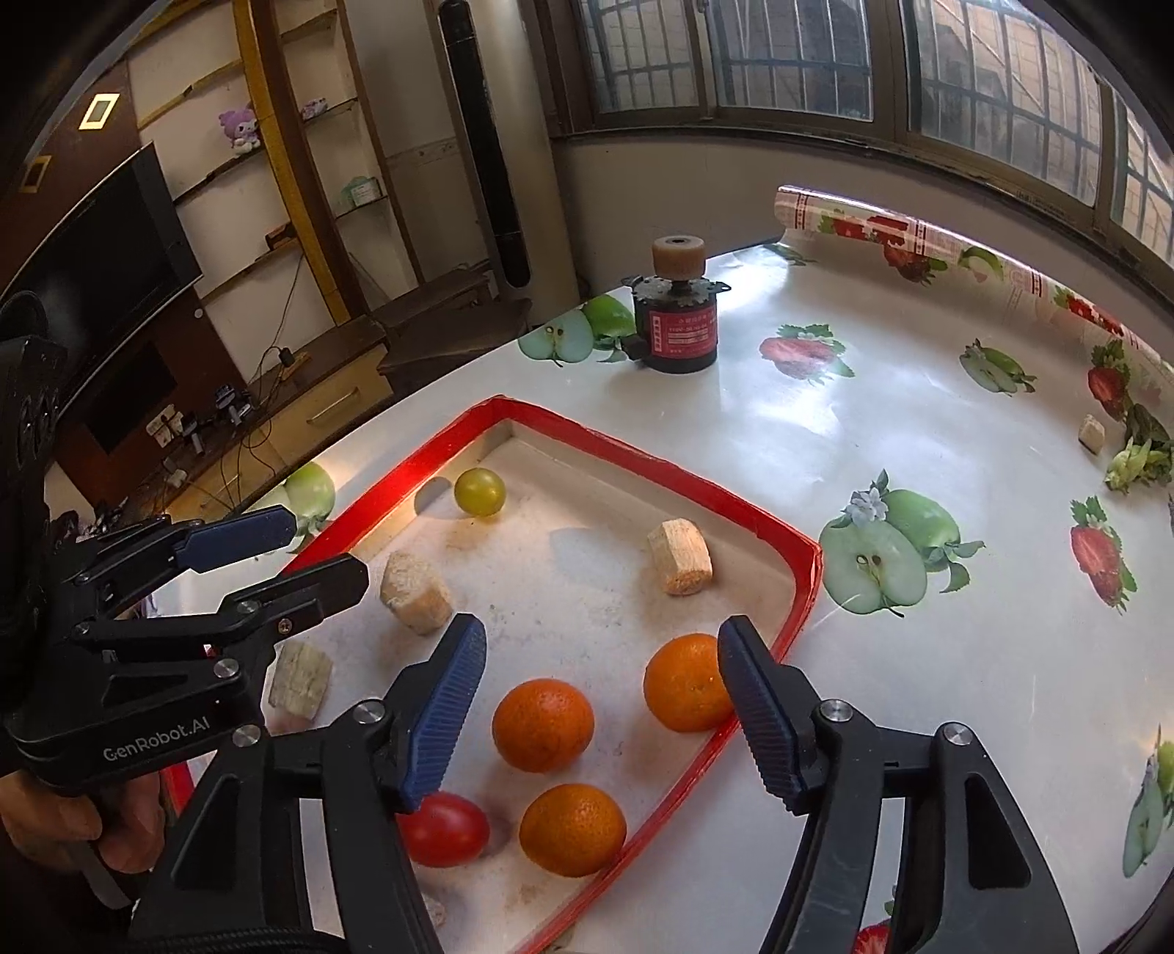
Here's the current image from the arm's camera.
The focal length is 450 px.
Suppose a coordinate system puts the beige corn-like chunk seen at [303, 667] at a lower x than the cork lid. Toward which image side, right or left, does x increase? Answer: right
If this photo were flipped upside down, would the small beige chunk seen at [679, 544] appear above the cork lid? Answer: yes
If this photo were flipped top-to-bottom, on which side of centre would the beige corn-like chunk seen at [303, 667] be: left or right? Answer: left
In a Cartesian frame with y pointing up over the image, would subtracting the y of the small beige chunk seen at [679, 544] from the y of the cork lid give a negative or positive number? Answer: positive
